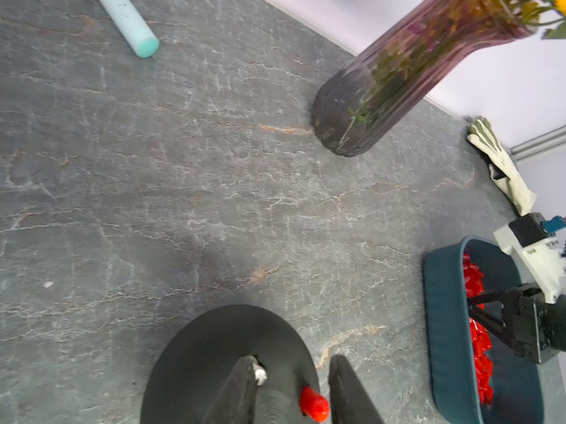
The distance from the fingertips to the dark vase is 10.9 inches.
